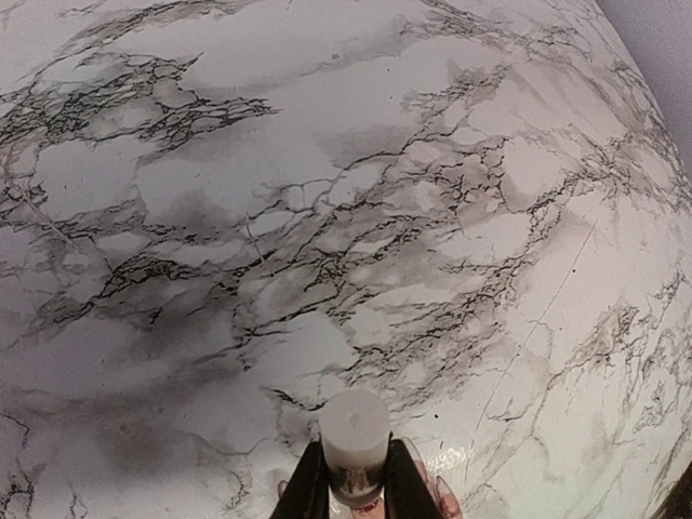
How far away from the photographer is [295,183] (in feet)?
0.546

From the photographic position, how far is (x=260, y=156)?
0.164 metres

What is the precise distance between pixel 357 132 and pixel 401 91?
46mm

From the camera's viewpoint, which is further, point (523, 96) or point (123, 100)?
point (523, 96)

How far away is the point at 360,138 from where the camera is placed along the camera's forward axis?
0.183m

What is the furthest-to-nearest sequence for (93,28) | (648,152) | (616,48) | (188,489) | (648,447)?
(616,48) → (648,152) → (648,447) → (93,28) → (188,489)

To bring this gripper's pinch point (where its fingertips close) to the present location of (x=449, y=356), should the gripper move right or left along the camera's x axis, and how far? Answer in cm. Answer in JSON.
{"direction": "right", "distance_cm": 4.7}

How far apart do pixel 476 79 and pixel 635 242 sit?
0.199 meters

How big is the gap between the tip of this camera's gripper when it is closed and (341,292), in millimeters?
81

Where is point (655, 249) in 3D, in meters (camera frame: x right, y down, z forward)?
(0.294, -0.017, 0.270)

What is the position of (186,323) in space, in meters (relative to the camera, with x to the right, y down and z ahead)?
(-0.068, 0.023, 0.139)

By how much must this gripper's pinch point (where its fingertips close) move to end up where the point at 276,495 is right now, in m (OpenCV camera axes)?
(-0.034, 0.045, 0.041)

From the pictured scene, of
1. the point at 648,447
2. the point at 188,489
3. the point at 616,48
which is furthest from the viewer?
the point at 616,48

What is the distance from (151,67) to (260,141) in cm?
7.8

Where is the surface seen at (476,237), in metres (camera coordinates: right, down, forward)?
(0.068, -0.016, 0.193)

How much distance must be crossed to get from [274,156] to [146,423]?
132mm

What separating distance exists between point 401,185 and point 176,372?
0.139 meters

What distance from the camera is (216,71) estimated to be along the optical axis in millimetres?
165

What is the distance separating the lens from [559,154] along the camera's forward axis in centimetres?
23.9

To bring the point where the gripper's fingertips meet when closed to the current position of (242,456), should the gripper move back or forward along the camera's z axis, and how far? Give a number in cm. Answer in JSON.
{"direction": "forward", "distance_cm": 4.1}

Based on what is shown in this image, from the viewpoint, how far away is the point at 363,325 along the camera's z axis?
163mm

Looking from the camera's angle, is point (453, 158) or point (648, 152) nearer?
point (453, 158)

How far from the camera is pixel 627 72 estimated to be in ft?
1.160

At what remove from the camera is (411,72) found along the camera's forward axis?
206 mm

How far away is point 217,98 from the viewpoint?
0.163 m

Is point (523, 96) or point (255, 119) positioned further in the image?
point (523, 96)

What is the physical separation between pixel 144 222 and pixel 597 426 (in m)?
0.299
